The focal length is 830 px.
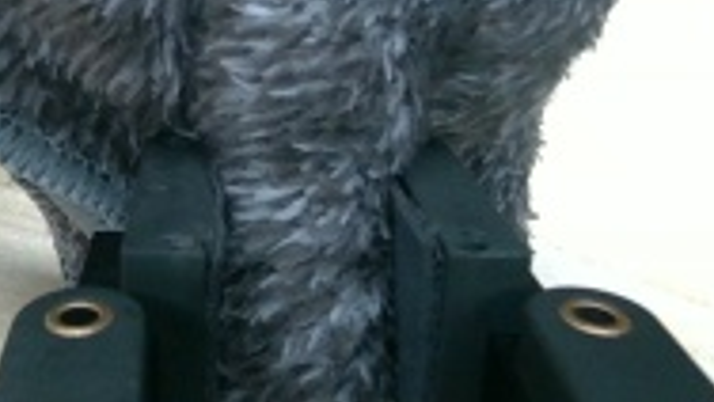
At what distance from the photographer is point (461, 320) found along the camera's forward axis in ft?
0.26

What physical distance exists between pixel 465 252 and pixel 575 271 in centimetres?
11.0

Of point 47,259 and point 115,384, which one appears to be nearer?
point 115,384

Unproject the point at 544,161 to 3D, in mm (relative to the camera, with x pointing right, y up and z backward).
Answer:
(40, 9, -192)

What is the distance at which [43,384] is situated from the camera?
0.199ft

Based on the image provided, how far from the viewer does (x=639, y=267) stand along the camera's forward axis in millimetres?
186

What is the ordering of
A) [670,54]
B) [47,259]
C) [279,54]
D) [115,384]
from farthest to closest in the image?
[670,54] → [47,259] → [279,54] → [115,384]

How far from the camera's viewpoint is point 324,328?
8.6cm

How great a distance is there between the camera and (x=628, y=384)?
68mm

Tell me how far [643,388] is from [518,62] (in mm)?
41

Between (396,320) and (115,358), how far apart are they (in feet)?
0.11

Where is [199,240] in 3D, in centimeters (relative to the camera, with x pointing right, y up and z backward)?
(-1.5, -0.4, -7.5)

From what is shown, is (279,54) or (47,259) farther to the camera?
(47,259)

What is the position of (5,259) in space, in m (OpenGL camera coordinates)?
(-0.072, -0.012, -0.161)

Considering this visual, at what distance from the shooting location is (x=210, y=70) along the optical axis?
84mm

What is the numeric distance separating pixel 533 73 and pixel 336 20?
0.091ft

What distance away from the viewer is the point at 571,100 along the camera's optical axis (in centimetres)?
20.0

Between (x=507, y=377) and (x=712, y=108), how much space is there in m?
0.15

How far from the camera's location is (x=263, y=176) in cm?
8.6

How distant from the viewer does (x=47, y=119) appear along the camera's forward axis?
3.52 inches

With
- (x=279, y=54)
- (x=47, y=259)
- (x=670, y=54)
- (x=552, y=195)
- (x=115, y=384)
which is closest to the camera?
(x=115, y=384)

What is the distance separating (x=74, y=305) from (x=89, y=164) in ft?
0.09

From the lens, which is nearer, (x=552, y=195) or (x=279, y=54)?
(x=279, y=54)
